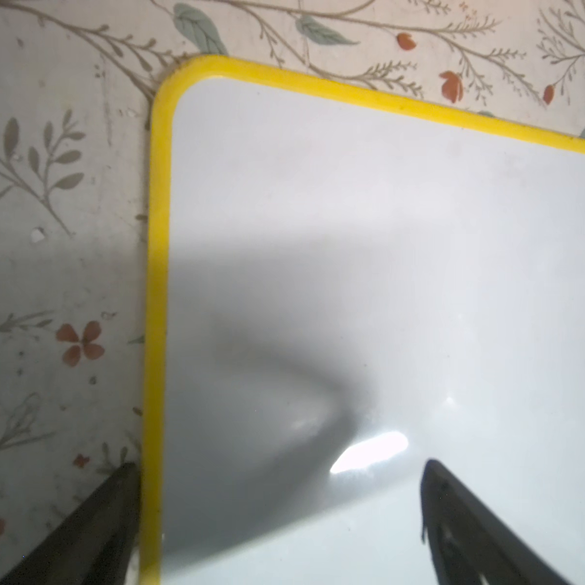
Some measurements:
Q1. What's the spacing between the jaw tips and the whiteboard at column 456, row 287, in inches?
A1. approximately 3.6 in

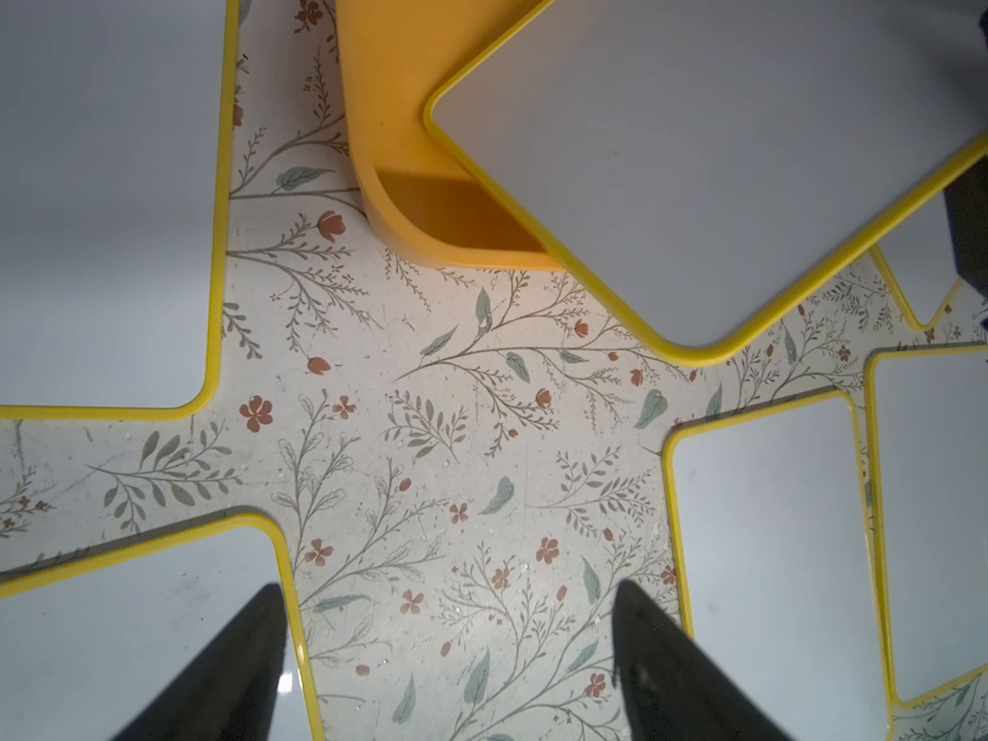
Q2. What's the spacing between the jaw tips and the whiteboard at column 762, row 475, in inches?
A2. approximately 13.9 in

